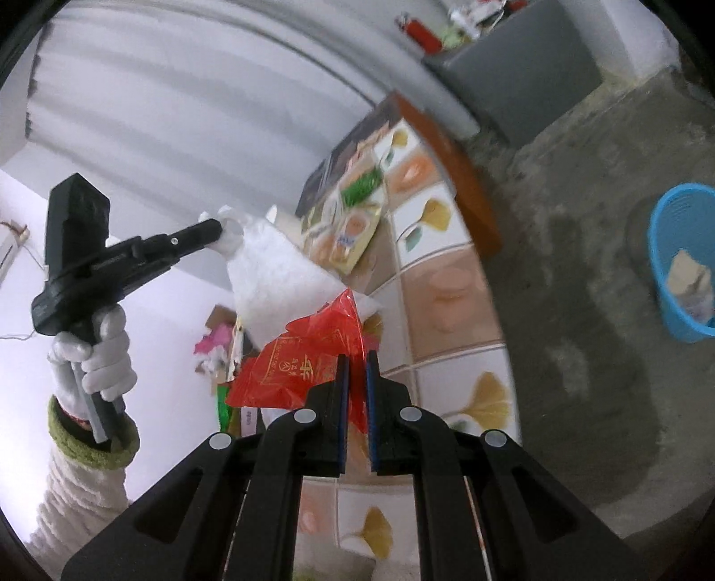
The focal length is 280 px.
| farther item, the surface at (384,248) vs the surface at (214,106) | the surface at (214,106) |
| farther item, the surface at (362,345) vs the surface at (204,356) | the surface at (204,356) |
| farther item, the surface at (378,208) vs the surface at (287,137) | the surface at (287,137) |
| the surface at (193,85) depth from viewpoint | 28 inches |
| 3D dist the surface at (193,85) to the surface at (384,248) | 45 inches |
